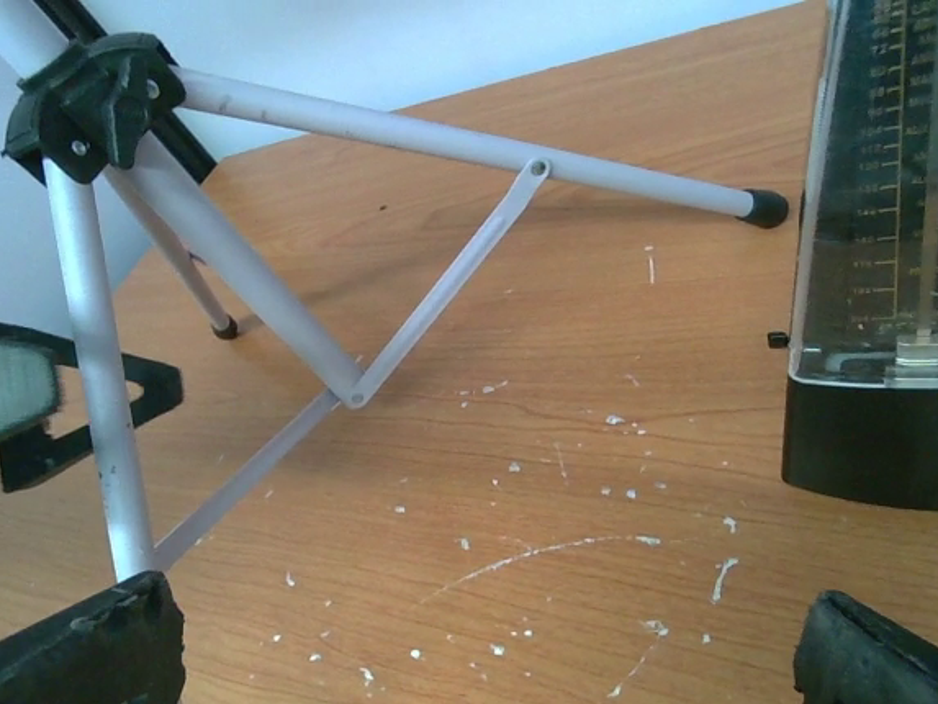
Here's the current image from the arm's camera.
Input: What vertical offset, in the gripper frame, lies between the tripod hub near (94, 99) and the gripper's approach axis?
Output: 6.2cm up
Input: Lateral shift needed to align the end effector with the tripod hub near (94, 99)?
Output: 12.9cm to the left
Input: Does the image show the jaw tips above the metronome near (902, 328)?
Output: No
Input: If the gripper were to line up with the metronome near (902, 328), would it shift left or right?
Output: Right
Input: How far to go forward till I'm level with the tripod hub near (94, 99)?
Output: Approx. 15.3cm
